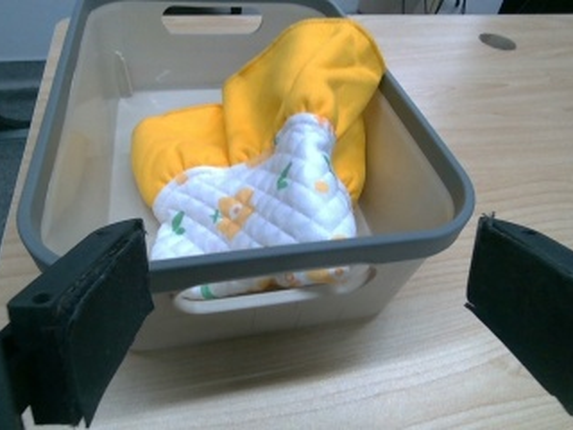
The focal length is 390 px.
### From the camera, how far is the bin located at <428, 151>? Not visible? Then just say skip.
21 cm

